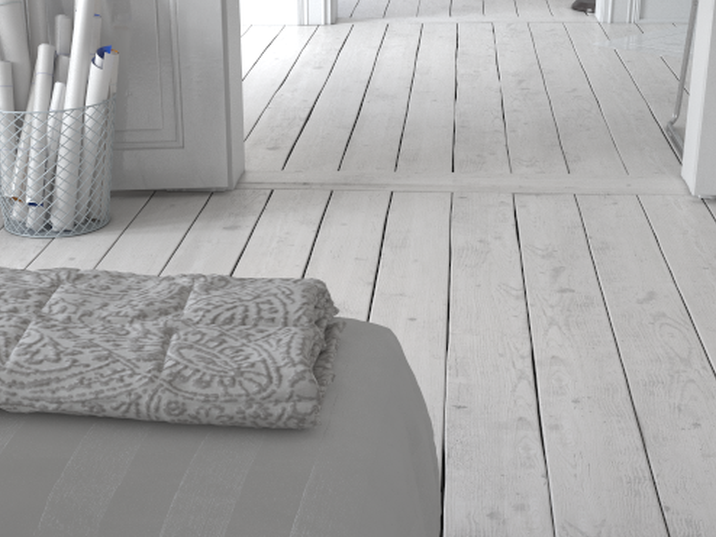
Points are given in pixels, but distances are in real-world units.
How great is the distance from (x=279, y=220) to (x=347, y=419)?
235cm

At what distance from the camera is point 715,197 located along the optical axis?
3.69m

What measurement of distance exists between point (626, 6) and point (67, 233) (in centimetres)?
393

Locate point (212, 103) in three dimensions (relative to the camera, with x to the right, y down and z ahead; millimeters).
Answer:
(-415, -469, 3660)

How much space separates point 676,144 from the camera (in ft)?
14.0

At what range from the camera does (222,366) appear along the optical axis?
3.75ft

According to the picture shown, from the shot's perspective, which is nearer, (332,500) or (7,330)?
(332,500)

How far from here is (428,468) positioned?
1259 millimetres

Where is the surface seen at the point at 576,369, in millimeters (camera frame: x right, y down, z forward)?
(430, 202, 2586)

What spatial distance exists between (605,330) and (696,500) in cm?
72

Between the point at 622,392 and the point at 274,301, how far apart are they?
4.43 ft

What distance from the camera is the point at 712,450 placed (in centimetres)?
227

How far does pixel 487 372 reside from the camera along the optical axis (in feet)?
8.44

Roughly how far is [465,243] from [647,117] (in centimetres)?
156

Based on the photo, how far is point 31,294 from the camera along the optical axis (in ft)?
4.26

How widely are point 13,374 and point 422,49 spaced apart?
4.96 m

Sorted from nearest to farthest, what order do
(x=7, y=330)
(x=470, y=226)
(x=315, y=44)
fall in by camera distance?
(x=7, y=330), (x=470, y=226), (x=315, y=44)

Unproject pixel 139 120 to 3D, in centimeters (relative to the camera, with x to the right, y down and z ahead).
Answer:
(-62, -42, 366)

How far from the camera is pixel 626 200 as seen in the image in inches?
145

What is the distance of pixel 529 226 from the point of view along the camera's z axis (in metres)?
3.47

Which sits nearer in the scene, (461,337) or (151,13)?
(461,337)

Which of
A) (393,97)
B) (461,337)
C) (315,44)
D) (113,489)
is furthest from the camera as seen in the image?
(315,44)
